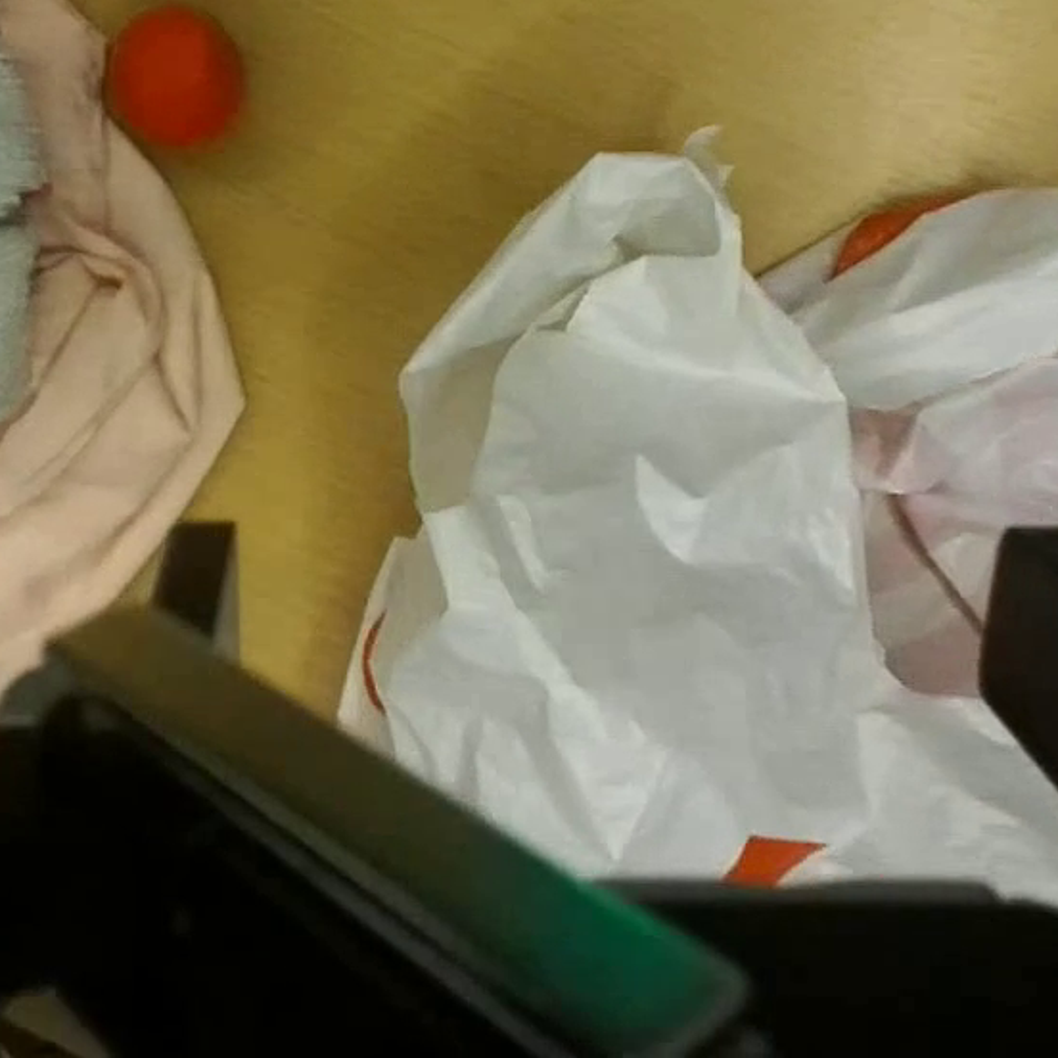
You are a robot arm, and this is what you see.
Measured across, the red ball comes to 4.5 cm.
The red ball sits 45.7 cm from the camera.
